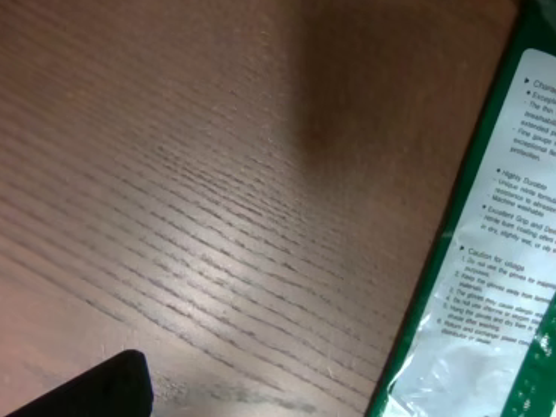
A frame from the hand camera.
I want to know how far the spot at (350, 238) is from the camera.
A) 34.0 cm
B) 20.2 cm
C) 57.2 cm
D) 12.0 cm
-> B
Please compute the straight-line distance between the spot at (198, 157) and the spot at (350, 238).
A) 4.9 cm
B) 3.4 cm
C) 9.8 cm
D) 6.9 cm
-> D
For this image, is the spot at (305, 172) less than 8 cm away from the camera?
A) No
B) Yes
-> A
